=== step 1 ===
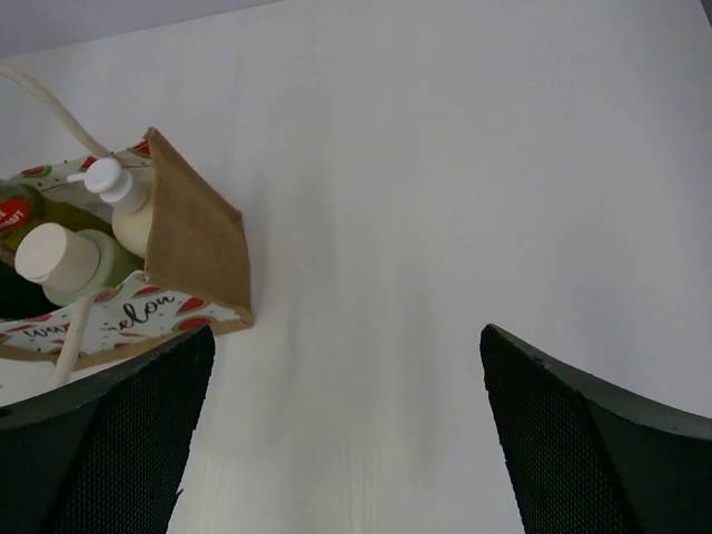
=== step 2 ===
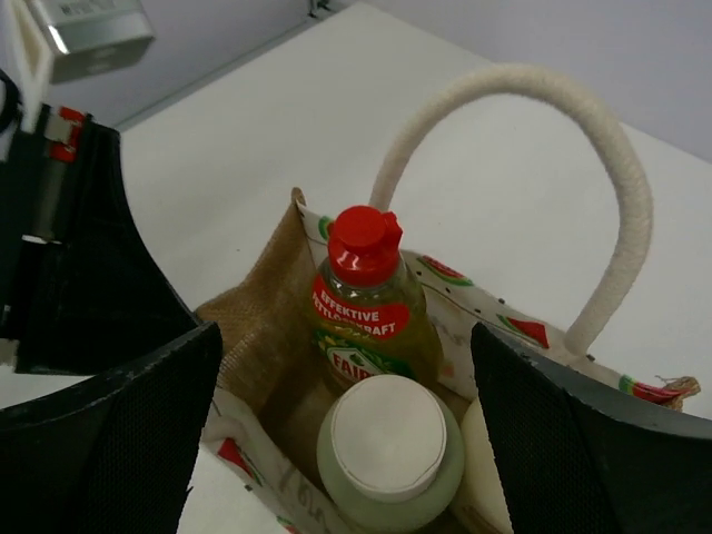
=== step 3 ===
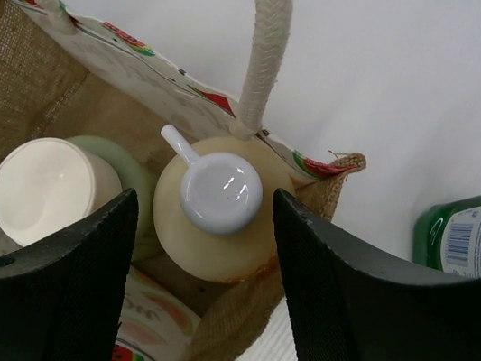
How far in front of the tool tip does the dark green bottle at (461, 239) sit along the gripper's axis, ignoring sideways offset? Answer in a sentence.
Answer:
Along where the gripper points, the separation between its tips and the dark green bottle at (461, 239) is 20 mm.
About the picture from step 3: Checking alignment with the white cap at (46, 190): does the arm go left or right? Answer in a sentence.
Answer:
Compared with the jaws, the white cap at (46, 190) is off to the left.
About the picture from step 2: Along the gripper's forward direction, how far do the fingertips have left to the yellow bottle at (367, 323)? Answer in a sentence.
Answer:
The approach-axis offset between the TCP and the yellow bottle at (367, 323) is 25 mm.
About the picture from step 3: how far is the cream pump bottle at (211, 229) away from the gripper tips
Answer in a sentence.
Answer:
The gap from the gripper tips to the cream pump bottle at (211, 229) is around 21 mm.
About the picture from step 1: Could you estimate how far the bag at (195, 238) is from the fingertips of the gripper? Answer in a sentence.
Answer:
The distance from the fingertips to the bag at (195, 238) is 267 mm.
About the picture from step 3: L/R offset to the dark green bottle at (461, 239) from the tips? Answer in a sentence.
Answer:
The lateral offset of the dark green bottle at (461, 239) from the gripper fingertips is 167 mm to the right.
